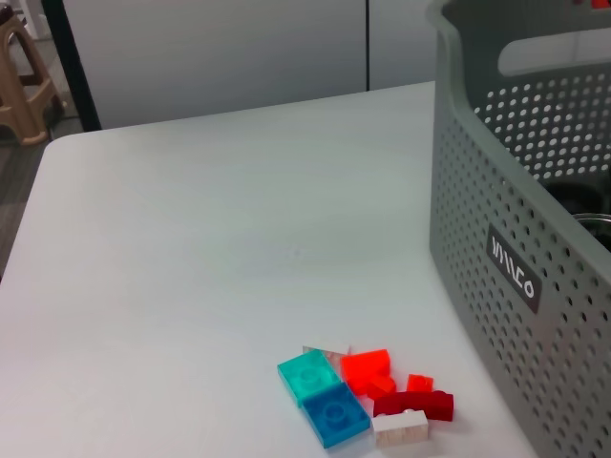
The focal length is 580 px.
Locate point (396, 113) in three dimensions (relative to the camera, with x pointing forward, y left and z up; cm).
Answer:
(68.8, -10.1, 14.1)

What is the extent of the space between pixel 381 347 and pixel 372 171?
23.3 centimetres

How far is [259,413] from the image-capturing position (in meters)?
0.371

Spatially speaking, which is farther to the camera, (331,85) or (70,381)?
(331,85)

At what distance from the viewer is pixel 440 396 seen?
0.356 meters

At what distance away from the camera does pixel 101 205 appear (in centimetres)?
57.4

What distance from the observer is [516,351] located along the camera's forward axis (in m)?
0.320

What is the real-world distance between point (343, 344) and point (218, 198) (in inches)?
9.05

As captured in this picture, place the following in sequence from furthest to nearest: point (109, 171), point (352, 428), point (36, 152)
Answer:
point (36, 152)
point (109, 171)
point (352, 428)

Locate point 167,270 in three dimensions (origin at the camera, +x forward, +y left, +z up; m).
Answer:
(0.489, 0.121, -0.033)

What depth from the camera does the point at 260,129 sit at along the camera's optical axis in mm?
680

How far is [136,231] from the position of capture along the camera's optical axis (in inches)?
21.12

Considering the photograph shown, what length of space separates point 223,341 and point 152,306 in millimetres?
73

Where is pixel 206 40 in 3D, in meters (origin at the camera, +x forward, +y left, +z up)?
(0.765, 0.137, 0.251)

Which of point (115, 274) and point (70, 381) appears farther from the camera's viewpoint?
point (115, 274)

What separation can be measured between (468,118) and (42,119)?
2.336m

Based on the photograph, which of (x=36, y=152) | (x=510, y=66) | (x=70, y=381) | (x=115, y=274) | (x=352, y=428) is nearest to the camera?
(x=352, y=428)

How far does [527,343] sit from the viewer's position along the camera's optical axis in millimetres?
308

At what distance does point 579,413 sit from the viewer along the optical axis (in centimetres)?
27.1

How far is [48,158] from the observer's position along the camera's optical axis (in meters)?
0.657

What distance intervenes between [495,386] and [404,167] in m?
0.282

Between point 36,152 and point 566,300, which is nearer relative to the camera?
point 566,300

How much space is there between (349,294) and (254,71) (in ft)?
1.503
